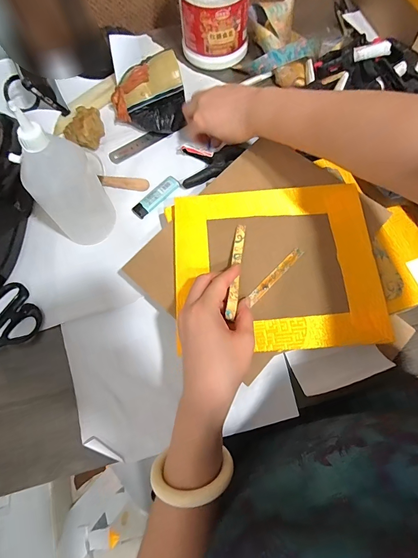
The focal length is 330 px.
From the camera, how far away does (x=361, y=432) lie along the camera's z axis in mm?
235

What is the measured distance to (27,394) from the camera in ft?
1.301

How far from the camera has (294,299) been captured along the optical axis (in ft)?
1.240

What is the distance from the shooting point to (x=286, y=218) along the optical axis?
0.410 metres

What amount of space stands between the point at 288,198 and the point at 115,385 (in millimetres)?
313

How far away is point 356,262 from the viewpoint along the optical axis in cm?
38.1

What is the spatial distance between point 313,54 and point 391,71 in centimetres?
12.6

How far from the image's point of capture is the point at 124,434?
374 mm

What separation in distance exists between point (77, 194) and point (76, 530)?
957 millimetres

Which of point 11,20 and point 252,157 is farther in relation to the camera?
point 11,20

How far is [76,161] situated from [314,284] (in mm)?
308

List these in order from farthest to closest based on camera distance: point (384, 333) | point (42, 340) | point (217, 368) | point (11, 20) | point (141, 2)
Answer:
point (141, 2)
point (11, 20)
point (42, 340)
point (384, 333)
point (217, 368)

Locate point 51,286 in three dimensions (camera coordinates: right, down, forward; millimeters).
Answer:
(-212, 10, 445)

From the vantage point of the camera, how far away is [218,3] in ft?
1.594

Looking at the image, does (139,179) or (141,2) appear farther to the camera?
(141,2)

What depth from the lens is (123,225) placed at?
18.75 inches

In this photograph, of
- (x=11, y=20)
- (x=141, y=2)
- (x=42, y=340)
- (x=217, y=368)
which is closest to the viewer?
(x=217, y=368)

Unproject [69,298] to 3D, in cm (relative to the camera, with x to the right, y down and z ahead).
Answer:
(-18.6, 2.6, 43.9)

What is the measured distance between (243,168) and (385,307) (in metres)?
0.249

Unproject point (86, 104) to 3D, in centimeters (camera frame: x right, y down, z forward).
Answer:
(-20.5, -29.1, 55.0)

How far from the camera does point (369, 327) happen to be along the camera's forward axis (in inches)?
14.08

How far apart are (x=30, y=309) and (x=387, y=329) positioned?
43.2 cm

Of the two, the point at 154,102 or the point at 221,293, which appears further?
the point at 154,102
